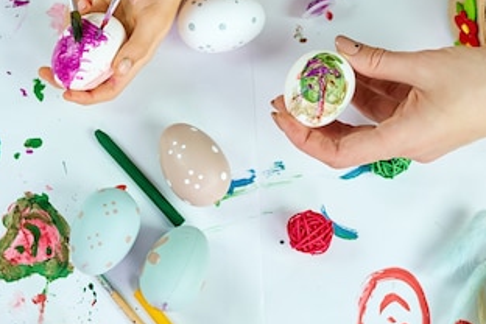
The straight-line distance between pixel (126,80) and the white egg at pixel (220,21) is 73 mm.
From where the picture was taken, the white egg at pixel (220,21) is about 989 mm away.
The distance from the camera to pixel (410,181) comes out to 997 mm.
In this image, the depth of pixel (126,80) is roughly 991 mm.
The z-distance from the camera to pixel (144,151) is 999 mm.
Pixel (52,282) appears at a camera distance of 974 mm.
